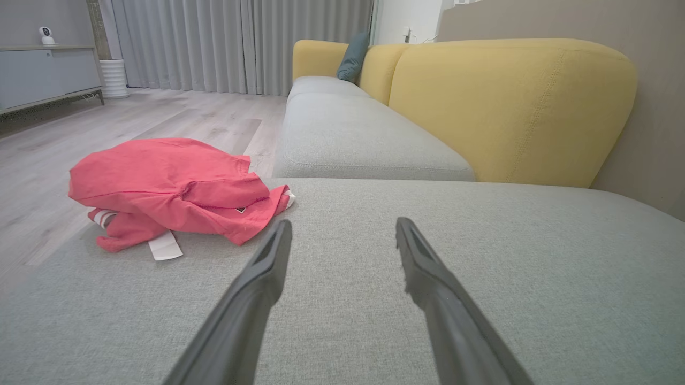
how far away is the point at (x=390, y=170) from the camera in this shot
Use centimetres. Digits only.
67.8
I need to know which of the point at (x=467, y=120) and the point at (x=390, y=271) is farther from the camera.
point at (x=467, y=120)
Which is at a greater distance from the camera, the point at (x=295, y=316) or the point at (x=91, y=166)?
point at (x=91, y=166)
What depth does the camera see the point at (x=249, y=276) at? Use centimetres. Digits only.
7.7
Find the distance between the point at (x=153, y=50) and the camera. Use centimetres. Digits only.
313.5
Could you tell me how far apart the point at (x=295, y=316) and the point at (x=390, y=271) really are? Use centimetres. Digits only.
10.7
